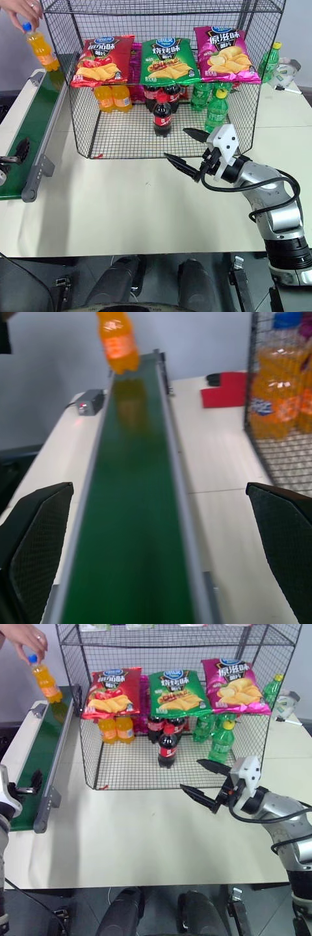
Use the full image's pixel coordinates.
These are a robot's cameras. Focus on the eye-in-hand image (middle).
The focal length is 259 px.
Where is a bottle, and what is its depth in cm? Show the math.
Position in the image: (118, 341)
Opposite edges: (102, 344), (134, 337)
Size in the image = √((134 - 102)² + (344 - 337)²) = 33 px
True size ≈ 6.1 cm
Depth = focal length · true size / size in the image = 259 · 6.1 / 33 = 47.9 cm
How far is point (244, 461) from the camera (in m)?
0.344
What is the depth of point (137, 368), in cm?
50.4
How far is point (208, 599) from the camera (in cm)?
14.3
